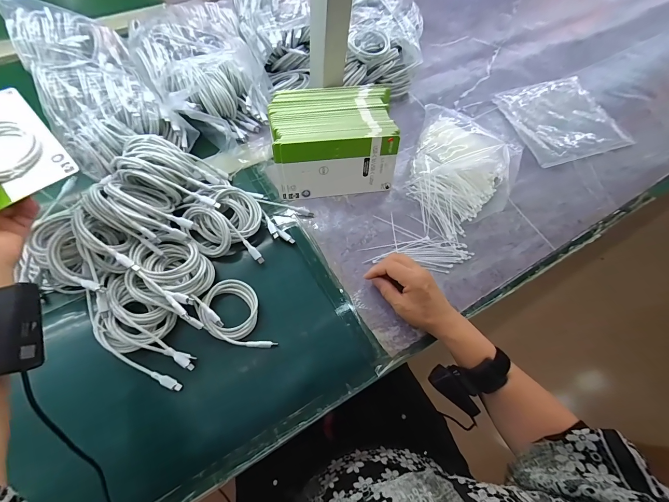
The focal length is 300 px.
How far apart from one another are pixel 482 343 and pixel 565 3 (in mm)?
992

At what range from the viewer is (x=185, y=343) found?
40.7 cm

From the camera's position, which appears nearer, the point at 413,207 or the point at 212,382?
the point at 212,382

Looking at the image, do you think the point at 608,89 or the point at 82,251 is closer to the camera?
the point at 82,251

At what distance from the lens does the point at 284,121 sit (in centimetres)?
44.8

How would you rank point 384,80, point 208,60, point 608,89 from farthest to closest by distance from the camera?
point 608,89
point 384,80
point 208,60

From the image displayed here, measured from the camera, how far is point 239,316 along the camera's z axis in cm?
41.7

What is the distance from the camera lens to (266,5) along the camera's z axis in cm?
56.4

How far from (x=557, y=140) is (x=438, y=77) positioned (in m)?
0.28

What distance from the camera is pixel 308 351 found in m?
0.41

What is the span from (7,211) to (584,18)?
1.33 m

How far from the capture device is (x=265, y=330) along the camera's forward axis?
1.373 feet

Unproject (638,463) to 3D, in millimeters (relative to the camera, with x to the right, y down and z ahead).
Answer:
(298, 208, 291)

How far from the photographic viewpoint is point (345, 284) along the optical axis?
45.2cm

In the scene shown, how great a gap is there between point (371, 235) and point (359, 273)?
2.67 inches

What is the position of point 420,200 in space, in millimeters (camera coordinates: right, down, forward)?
(147, -85, 508)

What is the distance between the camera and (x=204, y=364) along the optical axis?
0.40 metres

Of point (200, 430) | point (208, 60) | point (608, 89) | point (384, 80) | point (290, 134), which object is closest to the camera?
point (200, 430)

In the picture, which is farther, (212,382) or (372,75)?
(372,75)

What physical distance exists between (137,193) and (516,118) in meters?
0.70

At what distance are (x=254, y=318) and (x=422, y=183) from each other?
35.0cm

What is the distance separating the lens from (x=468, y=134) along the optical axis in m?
0.54

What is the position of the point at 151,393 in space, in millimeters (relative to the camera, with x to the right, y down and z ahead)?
(-232, 180, 376)
